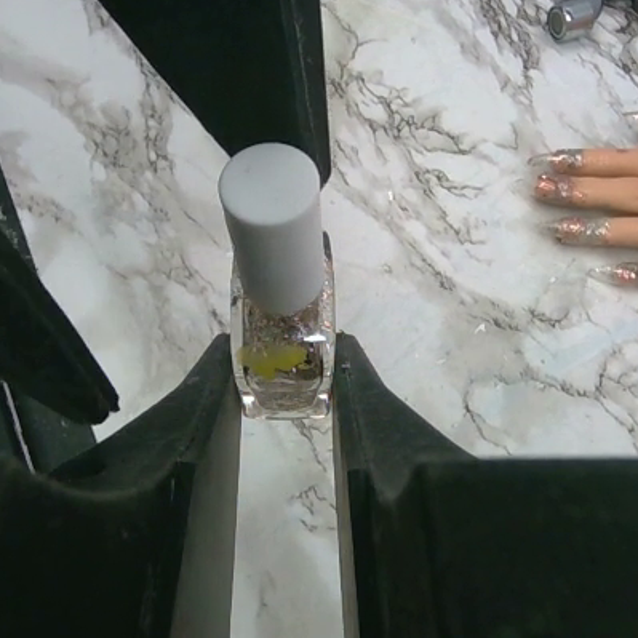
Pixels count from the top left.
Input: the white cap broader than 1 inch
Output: no
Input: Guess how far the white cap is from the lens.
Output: 3.8 inches
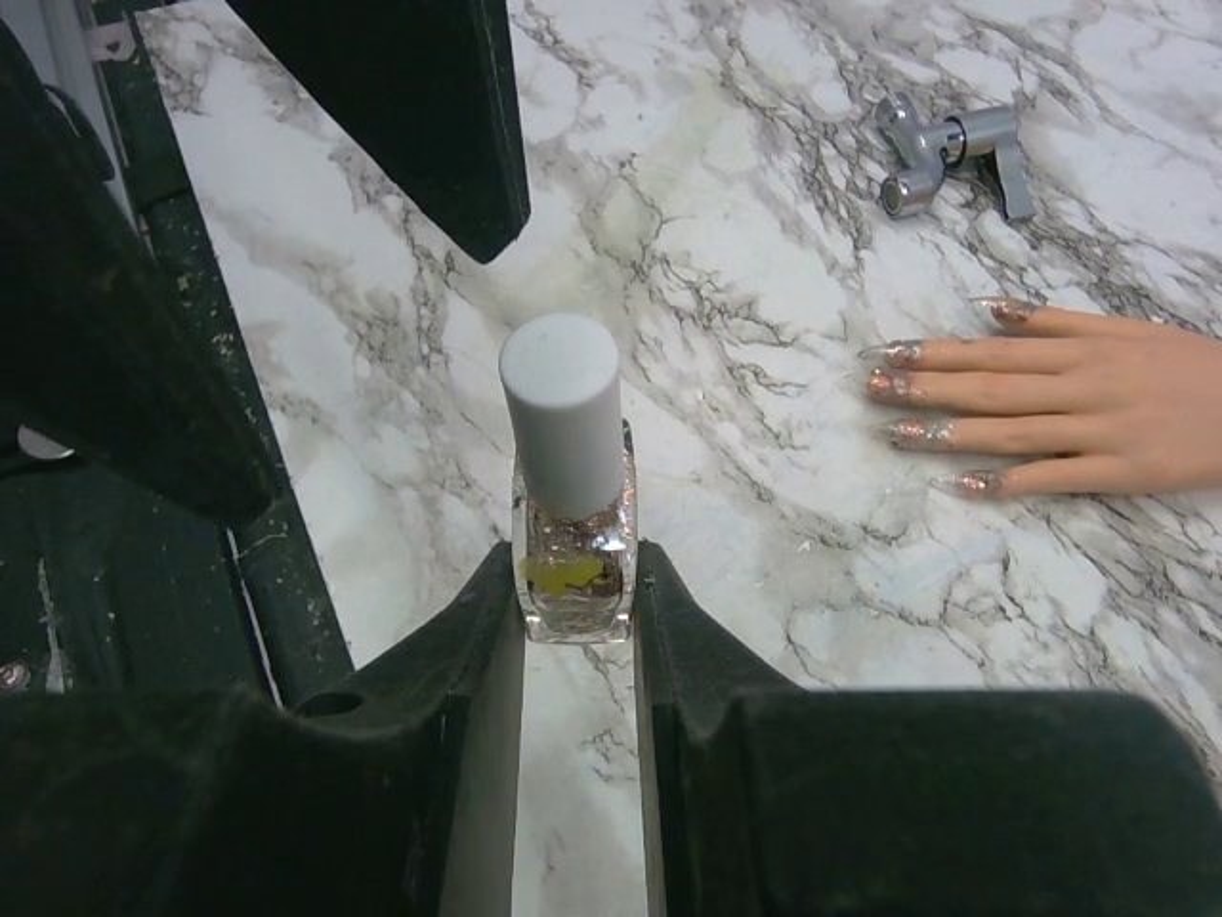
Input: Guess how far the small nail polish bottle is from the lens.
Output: 4.1 inches
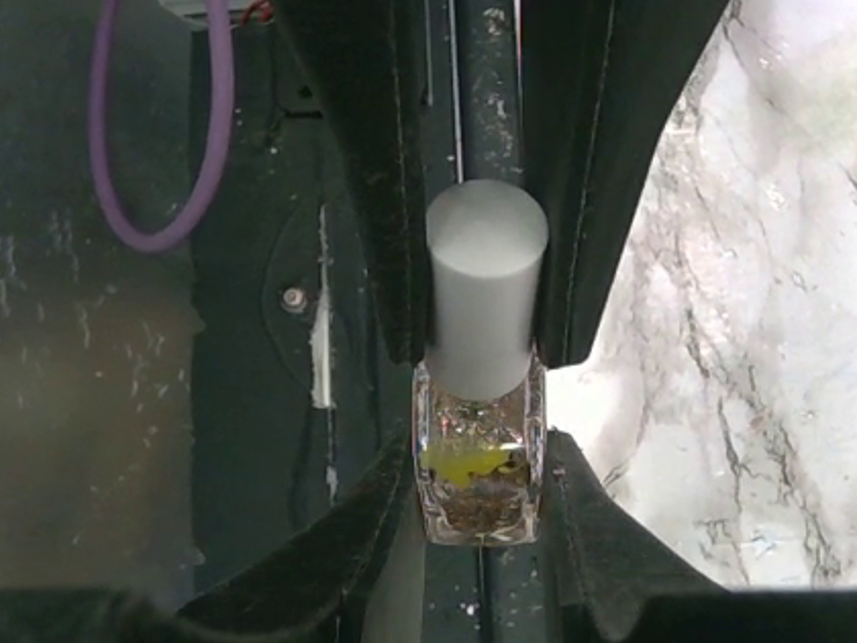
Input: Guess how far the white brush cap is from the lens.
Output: 3.8 inches
